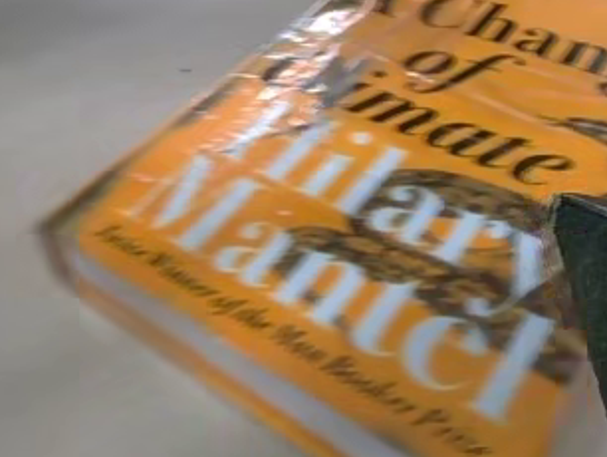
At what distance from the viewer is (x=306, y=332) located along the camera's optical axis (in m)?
0.220

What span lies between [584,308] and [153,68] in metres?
0.272

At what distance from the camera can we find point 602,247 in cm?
9.7

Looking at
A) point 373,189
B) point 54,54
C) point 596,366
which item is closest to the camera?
point 596,366

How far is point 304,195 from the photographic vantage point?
25.4 cm

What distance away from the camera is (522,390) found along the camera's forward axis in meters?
0.209

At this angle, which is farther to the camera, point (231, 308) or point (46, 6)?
point (46, 6)

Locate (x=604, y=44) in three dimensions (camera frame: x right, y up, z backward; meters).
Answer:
(0.111, 0.069, -0.301)

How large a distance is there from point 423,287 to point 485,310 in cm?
1.7

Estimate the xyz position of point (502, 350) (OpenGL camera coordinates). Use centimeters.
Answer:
(5.1, -3.1, -21.6)

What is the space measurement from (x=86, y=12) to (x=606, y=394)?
33.5cm

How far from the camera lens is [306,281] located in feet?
0.757

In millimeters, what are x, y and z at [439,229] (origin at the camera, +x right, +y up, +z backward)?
(40, 0, -243)

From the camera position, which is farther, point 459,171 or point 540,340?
point 459,171

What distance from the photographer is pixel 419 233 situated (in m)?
0.242

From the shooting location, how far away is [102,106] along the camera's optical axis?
1.066 feet

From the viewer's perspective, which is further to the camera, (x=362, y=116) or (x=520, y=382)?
(x=362, y=116)

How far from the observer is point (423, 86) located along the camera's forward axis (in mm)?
288

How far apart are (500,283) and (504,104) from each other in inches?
3.09

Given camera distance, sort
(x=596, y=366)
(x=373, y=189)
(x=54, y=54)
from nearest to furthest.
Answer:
1. (x=596, y=366)
2. (x=373, y=189)
3. (x=54, y=54)

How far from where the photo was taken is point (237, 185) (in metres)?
0.257

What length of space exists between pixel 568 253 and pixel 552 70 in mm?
204

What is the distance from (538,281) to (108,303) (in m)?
0.130
